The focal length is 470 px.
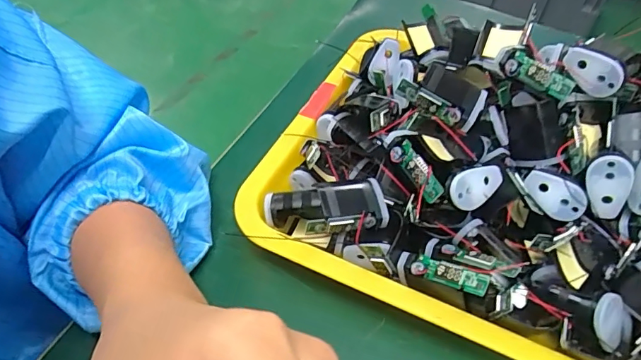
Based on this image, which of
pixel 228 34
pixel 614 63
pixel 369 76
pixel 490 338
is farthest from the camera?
pixel 228 34

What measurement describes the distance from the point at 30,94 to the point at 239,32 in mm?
1745

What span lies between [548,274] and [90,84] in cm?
28.9

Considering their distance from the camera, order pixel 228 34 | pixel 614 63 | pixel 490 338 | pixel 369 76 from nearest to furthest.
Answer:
pixel 490 338, pixel 614 63, pixel 369 76, pixel 228 34

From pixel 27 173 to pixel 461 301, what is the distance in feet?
0.808

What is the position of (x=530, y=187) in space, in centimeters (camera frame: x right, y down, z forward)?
(12.6, 0.5, 28.1)

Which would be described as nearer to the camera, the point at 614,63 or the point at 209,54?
the point at 614,63

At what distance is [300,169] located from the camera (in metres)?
0.328

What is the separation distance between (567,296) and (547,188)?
0.063 m

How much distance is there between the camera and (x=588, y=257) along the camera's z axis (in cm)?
27.0

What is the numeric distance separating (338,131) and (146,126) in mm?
125

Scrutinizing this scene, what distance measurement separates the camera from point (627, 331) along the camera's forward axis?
25.2 centimetres

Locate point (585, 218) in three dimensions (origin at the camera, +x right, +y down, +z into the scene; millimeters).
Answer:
(152, 22, 268)

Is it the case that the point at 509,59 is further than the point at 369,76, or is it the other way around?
the point at 369,76

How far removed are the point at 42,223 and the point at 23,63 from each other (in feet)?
0.276

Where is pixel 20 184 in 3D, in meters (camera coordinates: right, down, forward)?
(-0.160, 0.003, 0.255)

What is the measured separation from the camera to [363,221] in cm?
28.4

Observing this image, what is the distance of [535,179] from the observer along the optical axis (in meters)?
0.279

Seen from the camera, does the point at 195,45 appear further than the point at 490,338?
Yes

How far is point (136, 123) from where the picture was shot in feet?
0.933

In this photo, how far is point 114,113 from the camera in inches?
11.24

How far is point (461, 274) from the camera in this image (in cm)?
25.3

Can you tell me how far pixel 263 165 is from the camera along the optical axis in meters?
0.329
